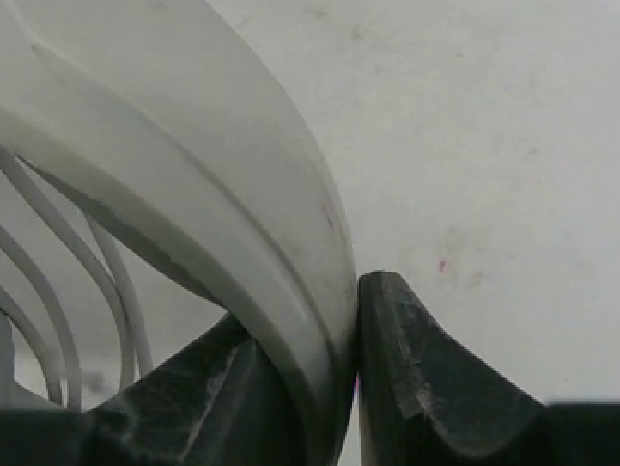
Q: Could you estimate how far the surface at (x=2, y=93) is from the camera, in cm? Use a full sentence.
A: The camera sees the surface at (x=2, y=93) at a depth of 7.6 cm.
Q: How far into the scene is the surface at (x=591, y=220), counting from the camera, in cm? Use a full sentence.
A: The surface at (x=591, y=220) appears at a camera distance of 39.1 cm.
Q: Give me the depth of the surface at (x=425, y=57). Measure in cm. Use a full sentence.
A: The surface at (x=425, y=57) appears at a camera distance of 34.8 cm.
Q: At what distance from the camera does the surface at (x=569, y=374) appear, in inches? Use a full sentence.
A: The z-distance from the camera to the surface at (x=569, y=374) is 15.5 in.
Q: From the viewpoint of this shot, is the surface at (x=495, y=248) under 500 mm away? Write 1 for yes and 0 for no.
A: 1
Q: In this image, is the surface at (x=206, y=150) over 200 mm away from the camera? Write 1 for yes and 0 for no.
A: 0
